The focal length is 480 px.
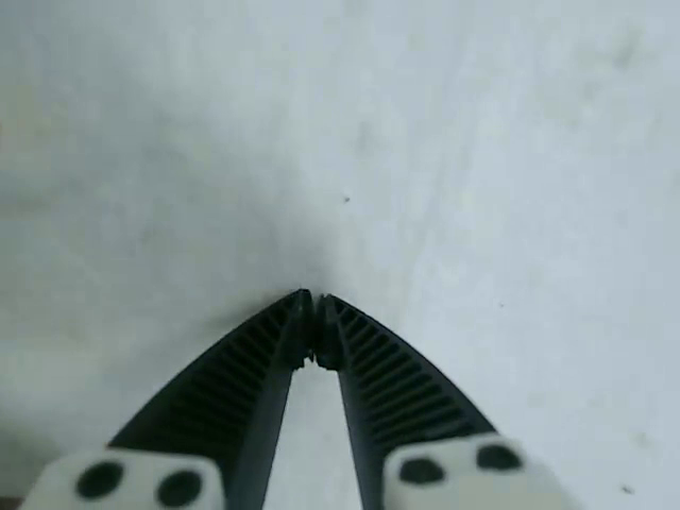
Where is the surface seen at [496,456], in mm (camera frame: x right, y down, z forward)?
(25, 34, 82)

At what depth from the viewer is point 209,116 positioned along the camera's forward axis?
127mm

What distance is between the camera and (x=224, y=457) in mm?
85

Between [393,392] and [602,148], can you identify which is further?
[602,148]

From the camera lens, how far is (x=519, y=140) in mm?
149

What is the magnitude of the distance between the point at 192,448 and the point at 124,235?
0.068 m

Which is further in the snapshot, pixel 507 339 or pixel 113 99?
pixel 507 339

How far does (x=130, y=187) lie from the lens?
5.00 inches

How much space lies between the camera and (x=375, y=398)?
0.320 ft

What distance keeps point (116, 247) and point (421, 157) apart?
0.296ft

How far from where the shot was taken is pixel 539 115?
0.147 meters

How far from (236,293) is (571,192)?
0.114 m

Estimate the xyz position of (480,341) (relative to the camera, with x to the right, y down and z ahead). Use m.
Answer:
(0.046, 0.031, 0.170)

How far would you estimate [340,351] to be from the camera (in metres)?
0.114

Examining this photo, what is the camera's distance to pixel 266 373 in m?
0.104

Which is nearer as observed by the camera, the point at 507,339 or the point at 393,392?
the point at 393,392

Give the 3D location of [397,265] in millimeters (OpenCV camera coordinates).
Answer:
(15, 3, 153)

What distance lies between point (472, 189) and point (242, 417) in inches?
3.89

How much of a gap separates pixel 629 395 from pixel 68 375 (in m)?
0.206

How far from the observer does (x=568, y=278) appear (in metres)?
0.172

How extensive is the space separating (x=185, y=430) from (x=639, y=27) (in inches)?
6.75
